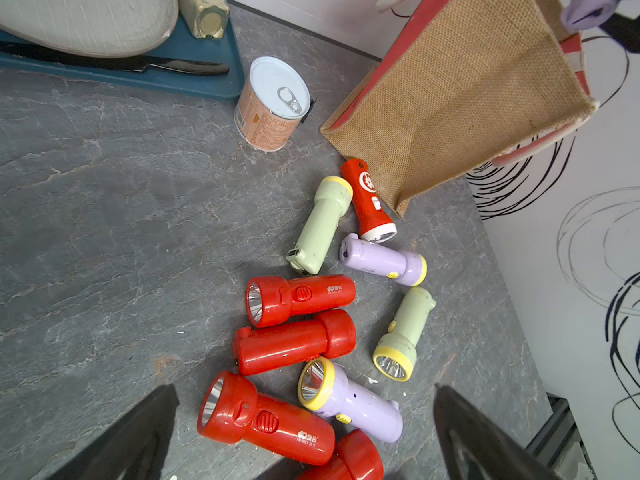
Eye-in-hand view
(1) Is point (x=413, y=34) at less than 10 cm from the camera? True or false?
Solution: false
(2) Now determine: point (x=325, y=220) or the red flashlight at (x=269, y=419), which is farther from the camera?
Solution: point (x=325, y=220)
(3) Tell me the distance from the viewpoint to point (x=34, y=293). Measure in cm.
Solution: 18.7
